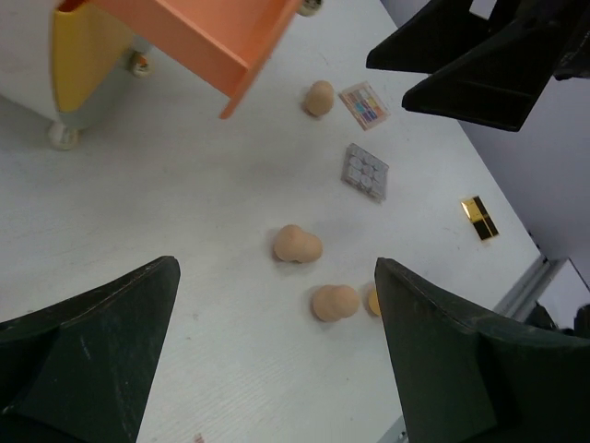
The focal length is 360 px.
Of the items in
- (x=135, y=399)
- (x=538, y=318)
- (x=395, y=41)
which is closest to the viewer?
(x=135, y=399)

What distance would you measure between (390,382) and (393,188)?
271 mm

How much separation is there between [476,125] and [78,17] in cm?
76.5

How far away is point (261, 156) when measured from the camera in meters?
0.439

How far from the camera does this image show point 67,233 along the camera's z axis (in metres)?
0.303

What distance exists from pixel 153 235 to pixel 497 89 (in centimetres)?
29.8

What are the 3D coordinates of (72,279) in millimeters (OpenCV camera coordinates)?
(-176, 44, 292)

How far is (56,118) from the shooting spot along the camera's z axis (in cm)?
25.1

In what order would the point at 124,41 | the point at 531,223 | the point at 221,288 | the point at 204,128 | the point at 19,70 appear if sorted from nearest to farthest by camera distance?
the point at 19,70 < the point at 124,41 < the point at 221,288 < the point at 204,128 < the point at 531,223

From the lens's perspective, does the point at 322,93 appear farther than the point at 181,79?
Yes

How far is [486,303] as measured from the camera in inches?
21.60

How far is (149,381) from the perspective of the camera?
0.402 feet

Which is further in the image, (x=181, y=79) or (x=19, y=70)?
(x=181, y=79)

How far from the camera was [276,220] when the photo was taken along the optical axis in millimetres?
415

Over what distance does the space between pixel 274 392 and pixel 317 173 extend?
267 millimetres

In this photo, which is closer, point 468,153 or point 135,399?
point 135,399

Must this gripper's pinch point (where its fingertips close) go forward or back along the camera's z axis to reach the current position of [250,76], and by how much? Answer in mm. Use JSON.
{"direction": "forward", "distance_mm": 50}

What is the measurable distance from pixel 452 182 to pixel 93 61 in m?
0.573

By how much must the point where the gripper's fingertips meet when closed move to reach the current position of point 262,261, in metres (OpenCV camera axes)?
(-0.022, 0.022, 0.236)

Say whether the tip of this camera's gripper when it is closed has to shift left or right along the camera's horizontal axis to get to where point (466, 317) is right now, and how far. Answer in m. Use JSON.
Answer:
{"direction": "right", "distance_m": 0.047}

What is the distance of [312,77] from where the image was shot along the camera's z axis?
1.793ft

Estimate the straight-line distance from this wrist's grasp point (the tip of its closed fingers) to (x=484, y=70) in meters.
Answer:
0.186

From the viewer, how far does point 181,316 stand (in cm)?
32.3

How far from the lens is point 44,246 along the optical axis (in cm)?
29.1

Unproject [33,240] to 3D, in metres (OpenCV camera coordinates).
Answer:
(-0.205, 0.012, 0.289)

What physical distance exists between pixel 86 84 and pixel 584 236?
85.1 centimetres

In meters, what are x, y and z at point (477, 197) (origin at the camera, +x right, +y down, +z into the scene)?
(0.322, -0.046, 0.610)
